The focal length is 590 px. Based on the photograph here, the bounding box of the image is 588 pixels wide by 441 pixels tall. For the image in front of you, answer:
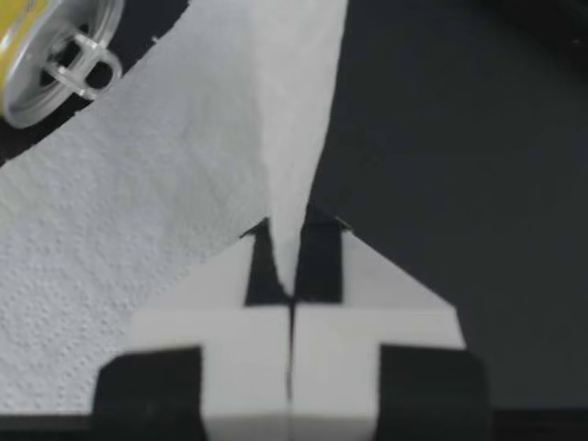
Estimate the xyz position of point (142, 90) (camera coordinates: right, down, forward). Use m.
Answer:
(-0.052, -0.049, 0.205)

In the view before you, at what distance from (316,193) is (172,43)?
0.076 meters

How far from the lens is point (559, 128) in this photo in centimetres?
25.5

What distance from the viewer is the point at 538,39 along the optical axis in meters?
0.267

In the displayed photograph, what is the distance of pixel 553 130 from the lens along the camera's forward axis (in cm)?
25.4

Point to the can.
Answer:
(55, 64)

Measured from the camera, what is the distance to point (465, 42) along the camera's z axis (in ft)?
0.838

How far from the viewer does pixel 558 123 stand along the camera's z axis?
0.256 metres

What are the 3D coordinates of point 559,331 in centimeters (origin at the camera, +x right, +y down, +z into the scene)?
(10.6, 4.0, 23.0)

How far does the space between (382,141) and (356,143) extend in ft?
0.037

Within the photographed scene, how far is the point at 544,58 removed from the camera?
0.867ft

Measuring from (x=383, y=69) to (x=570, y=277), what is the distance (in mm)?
114

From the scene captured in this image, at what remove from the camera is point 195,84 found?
0.693 ft

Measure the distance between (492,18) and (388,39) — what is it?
55mm

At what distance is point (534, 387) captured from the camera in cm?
22.1

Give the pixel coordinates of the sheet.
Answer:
[185, 231]
